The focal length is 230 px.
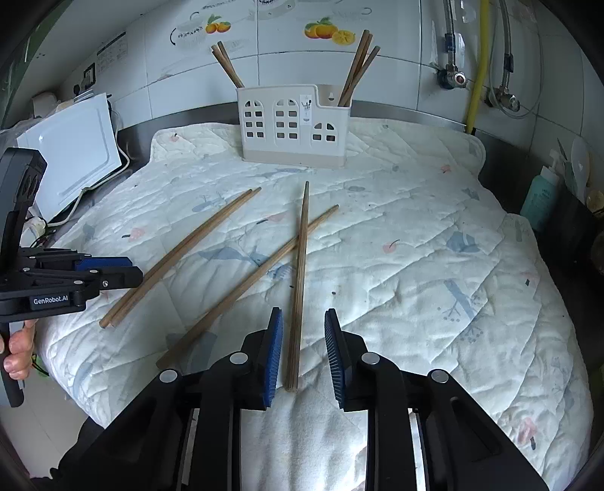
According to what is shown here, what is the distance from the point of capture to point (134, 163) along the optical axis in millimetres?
533

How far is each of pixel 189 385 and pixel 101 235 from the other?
0.307 meters

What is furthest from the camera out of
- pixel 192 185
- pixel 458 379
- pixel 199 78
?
pixel 199 78

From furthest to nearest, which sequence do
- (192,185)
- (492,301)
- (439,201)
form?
(192,185) → (439,201) → (492,301)

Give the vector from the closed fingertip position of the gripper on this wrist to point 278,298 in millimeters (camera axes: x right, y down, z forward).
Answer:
(-18, -6, 40)

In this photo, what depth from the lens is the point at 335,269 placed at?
0.190 metres

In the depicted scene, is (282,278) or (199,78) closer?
(282,278)

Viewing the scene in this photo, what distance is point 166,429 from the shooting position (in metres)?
0.043

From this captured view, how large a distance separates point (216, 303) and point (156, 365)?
0.067 metres

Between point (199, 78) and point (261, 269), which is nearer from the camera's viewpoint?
point (261, 269)

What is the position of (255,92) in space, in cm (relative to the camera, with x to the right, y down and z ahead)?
(-7.6, -27.0, 30.8)

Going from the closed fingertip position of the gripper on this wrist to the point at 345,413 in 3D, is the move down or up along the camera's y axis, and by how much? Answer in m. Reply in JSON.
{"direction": "down", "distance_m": 0.050}

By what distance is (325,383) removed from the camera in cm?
12.1

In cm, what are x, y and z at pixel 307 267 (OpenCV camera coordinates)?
(0.5, 0.9, 19.2)

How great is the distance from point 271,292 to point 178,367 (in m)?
0.088

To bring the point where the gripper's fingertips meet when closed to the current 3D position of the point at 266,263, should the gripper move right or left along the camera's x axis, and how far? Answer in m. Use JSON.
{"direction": "left", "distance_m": 0.030}

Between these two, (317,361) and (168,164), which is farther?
(168,164)

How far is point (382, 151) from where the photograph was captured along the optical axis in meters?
0.402

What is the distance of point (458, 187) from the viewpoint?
0.333m

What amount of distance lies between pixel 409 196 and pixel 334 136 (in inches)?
5.90

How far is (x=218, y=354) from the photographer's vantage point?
5.28 inches

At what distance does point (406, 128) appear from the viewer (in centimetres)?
36.2

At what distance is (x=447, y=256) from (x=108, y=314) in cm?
32.6

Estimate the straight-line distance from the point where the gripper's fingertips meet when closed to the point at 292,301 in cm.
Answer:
3.8

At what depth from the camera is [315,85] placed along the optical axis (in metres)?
0.277

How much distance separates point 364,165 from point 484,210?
22.3 centimetres

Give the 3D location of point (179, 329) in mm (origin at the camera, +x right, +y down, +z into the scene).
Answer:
(-89, 53, 147)
